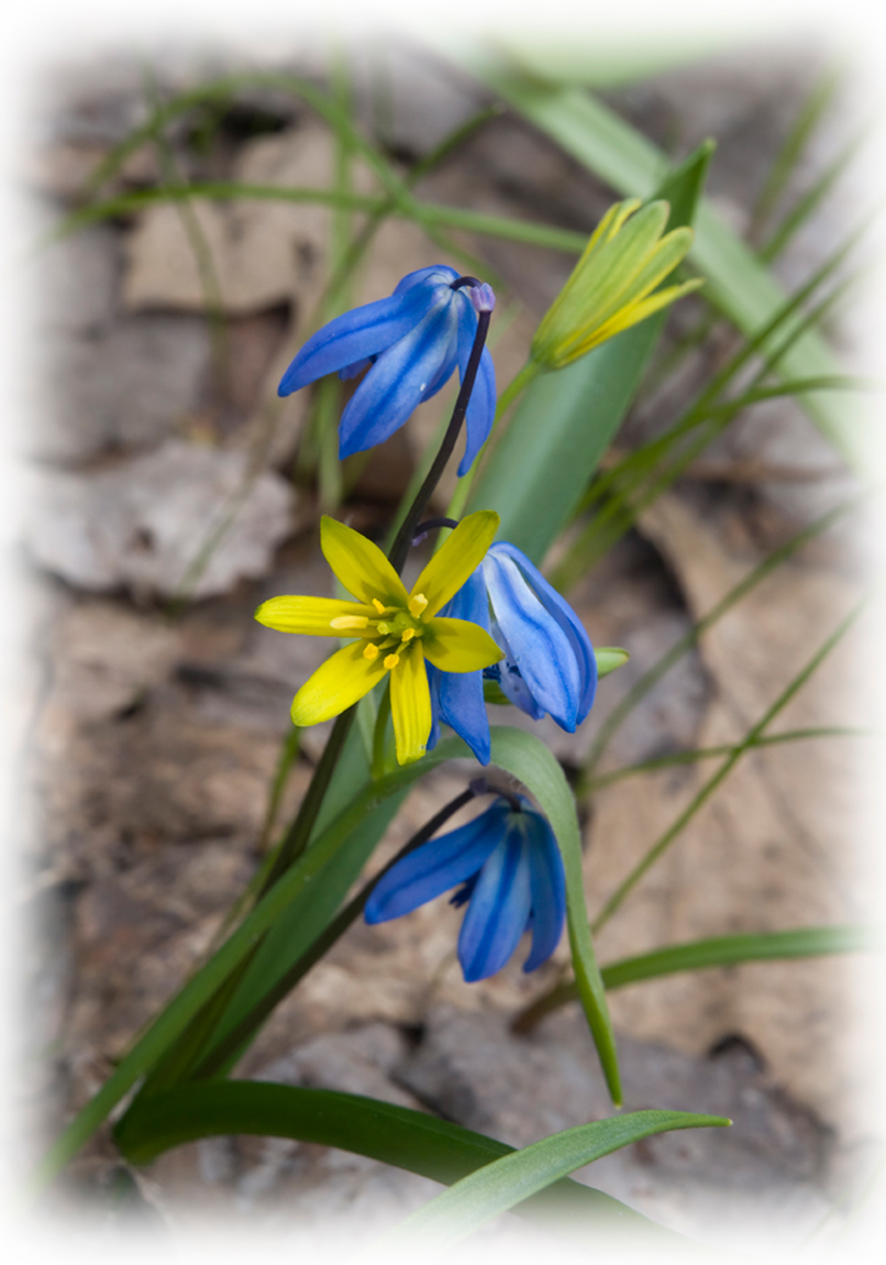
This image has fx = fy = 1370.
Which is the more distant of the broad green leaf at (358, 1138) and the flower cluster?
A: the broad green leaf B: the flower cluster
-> A
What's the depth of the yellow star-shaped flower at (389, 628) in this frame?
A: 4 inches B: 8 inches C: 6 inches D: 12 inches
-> C
